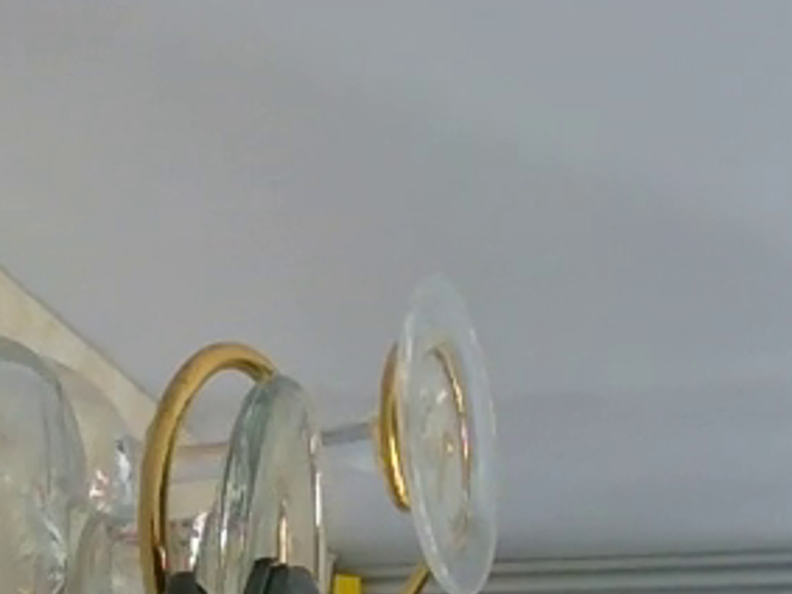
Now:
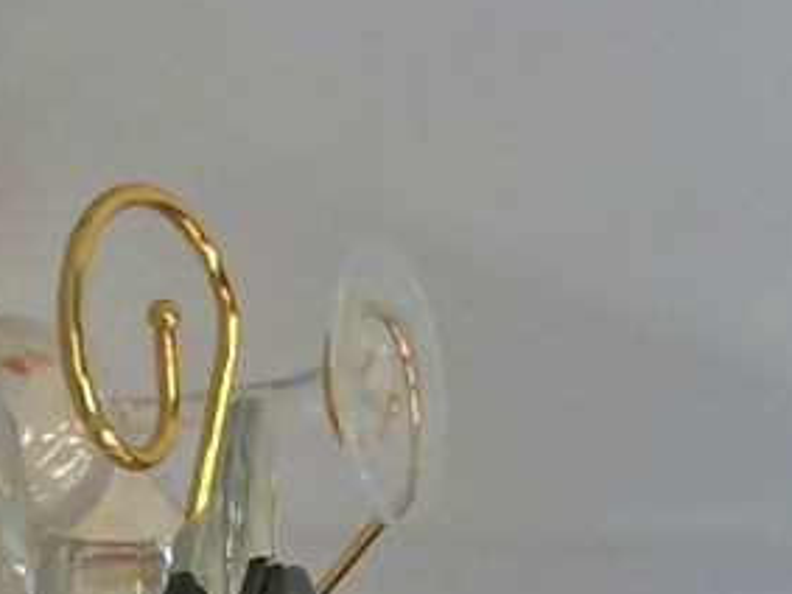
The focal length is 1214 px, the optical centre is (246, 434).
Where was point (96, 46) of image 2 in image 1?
out of view
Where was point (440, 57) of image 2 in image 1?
out of view
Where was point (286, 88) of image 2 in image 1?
out of view
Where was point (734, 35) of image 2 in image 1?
out of view
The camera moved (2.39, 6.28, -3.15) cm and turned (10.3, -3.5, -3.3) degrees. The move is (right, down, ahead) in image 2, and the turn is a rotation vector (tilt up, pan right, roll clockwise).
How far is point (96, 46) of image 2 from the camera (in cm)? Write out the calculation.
Same point in image 1: out of view, so can't triangulate
Depth by eye ≈ 53.7 cm
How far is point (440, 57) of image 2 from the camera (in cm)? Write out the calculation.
Same point in image 1: out of view, so can't triangulate
Depth by eye ≈ 51.3 cm
